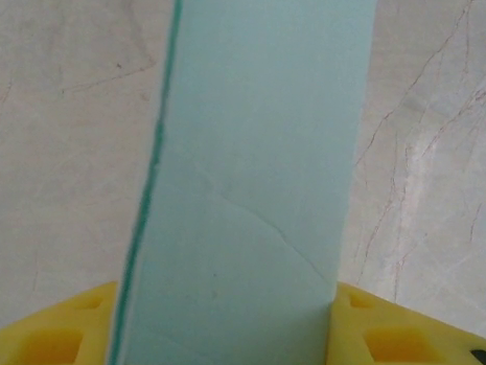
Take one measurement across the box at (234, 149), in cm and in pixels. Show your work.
Real size ≈ 3.8 cm
Opposite edges: (157, 138), (352, 168)
Size in pixels = √((352 − 157)² + (168 − 138)²) = 197 px
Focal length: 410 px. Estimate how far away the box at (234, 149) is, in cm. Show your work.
Depth = focal length × real size ÷ size in pixels = 410 × 3.8 ÷ 197 = 7.9 cm
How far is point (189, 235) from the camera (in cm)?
7.3
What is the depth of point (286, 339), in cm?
7.4
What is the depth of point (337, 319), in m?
0.073
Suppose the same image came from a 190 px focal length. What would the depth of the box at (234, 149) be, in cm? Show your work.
Depth = focal length × real size ÷ size in pixels = 190 × 3.8 ÷ 197 = 3.7 cm
